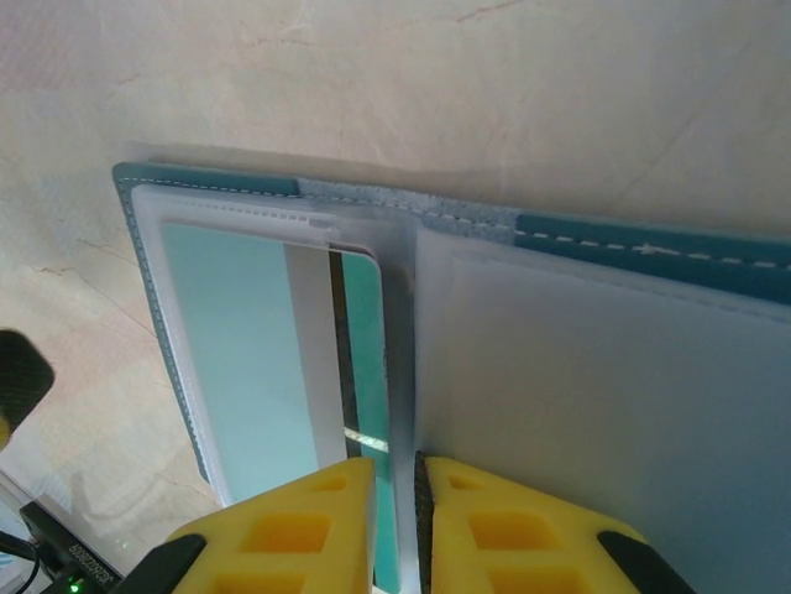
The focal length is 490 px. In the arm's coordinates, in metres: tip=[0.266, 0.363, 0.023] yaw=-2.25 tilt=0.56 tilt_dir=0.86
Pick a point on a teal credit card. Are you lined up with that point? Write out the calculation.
Teal credit card: pixel (284, 321)
Where the gripper would land: (404, 473)
Gap right in the picture ≈ -0.026 m
Gap up in the picture ≈ 0.028 m
Picture right, in the arm's axes = (cos(yaw), sin(yaw)) = (cos(-2.25), sin(-2.25)) = (-0.628, -0.778)
Picture up, in the arm's axes = (-sin(yaw), cos(yaw)) = (0.778, -0.628)
Move = gap right × picture right + gap up × picture up = -0.026 × (-0.628, -0.778) + 0.028 × (0.778, -0.628) = (0.038, 0.003) m
Goal = tip + move = (0.266, 0.363) + (0.038, 0.003) = (0.304, 0.366) m
Length of the move = √(0.038² + 0.003²) = 0.038 m
Lined up (within 0.02 m)? 0.038 ≥ 0.02, so no
